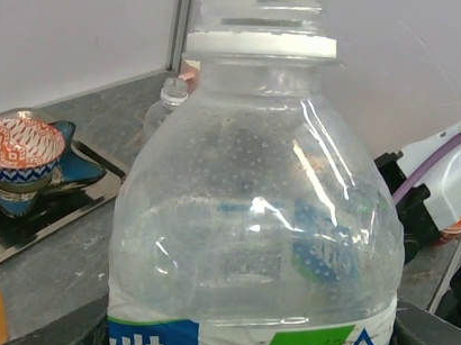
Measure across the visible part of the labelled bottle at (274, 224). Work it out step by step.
Real size ≈ 6.1 cm
Endpoints: (114, 224), (399, 224)
Size in pixels = 399 - 114 = 285 px
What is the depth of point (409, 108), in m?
0.791
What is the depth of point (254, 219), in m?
0.079
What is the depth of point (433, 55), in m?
0.731
